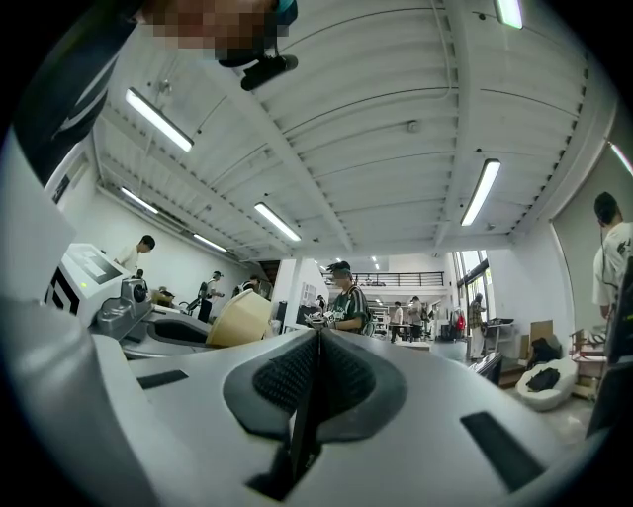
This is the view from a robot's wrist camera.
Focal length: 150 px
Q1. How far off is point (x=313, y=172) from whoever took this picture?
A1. 213 cm.

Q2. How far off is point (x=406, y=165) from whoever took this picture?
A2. 171 cm.

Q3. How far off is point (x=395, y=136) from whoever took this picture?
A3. 139 cm.

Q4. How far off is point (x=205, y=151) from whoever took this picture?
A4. 180 cm.

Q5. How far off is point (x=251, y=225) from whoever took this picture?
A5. 369 cm.

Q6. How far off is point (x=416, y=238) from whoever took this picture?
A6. 325 cm.

